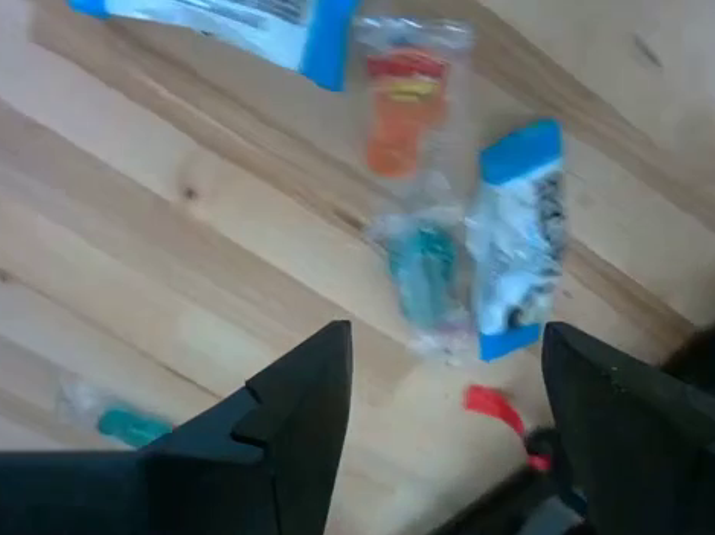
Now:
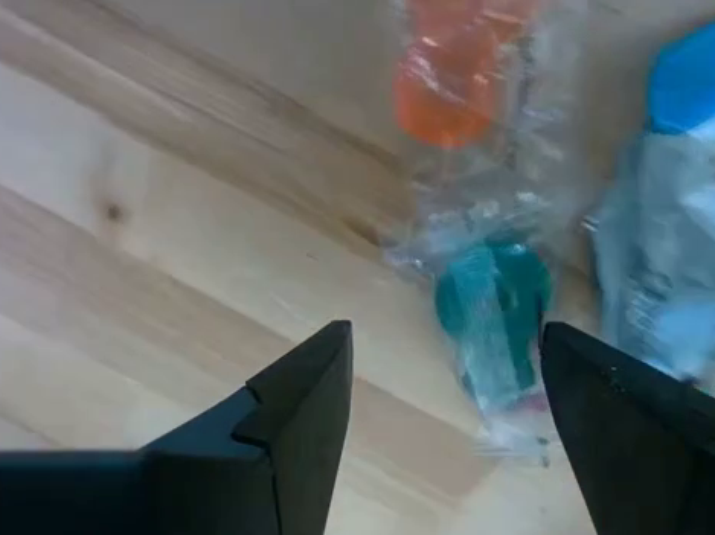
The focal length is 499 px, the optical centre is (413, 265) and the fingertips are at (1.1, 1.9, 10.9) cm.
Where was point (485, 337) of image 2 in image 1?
[417, 284]
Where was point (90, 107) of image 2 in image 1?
[185, 132]
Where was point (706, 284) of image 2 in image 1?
[524, 259]
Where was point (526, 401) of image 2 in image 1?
[438, 325]
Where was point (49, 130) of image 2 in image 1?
[156, 142]
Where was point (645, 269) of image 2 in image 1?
[496, 249]
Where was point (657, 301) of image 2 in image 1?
[503, 266]
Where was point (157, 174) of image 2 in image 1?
[222, 174]
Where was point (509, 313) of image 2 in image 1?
[431, 271]
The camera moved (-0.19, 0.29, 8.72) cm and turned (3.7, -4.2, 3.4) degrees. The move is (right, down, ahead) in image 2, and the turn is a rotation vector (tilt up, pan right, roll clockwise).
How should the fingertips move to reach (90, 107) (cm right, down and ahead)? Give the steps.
Match in image 1: (185, 132)
Lens distortion: small
With the camera's turn undone = (185, 132) rotated by (-3.7, 4.2, -3.4) degrees = (224, 181)
Shift in x = 224 - 90 = 134 px
Pixels from centre = 224 - 413 = -189 px
Depth = (focal length · move right - pixels from centre · move ahead) / shift = (499 · (-0.19) - (-189) · 8.72) / 134 = (-94.81 - (-1648.08)) / 134 = 1553.27 / 134 = 11.6 cm
Right of the camera = (x - centre x) · depth / focal length = (90 - 413) · 11.6 / 499 = -7.5 cm
Down from the camera = (y - centre y) · depth / focal length = (107 - 265) · 11.6 / 499 = -3.7 cm
From the fingertips = (right, down, depth) - fingertips = (-7.5, -3.7, 11.6) - (1.1, 1.9, 10.9) = (-8.6, -5.6, 0.7) cm
Is that point where the fingertips would close? no
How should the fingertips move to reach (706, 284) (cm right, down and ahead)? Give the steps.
Match in image 1: (524, 259)
Lens distortion: small
With the camera's turn undone = (524, 259) rotated by (-3.7, 4.2, -3.4) degrees = (564, 284)
Shift in x = 564 - 706 = -142 px
Pixels from centre = 564 - 413 = 151 px
Depth = (focal length · move right - pixels from centre · move ahead) / shift = (499 · (-0.19) - 151 · 8.72) / (-142) = (-94.81 - 1316.72) / (-142) = -1411.53 / (-142) = 9.9 cm
Right of the camera = (x - centre x) · depth / focal length = (706 - 413) · 9.9 / 499 = 5.8 cm
Down from the camera = (y - centre y) · depth / focal length = (284 - 265) · 9.9 / 499 = 0.4 cm
From the fingertips = (right, down, depth) - fingertips = (5.8, 0.4, 9.9) - (1.1, 1.9, 10.9) = (4.7, -1.5, -1.0) cm
Is that point where the fingertips would close? maybe
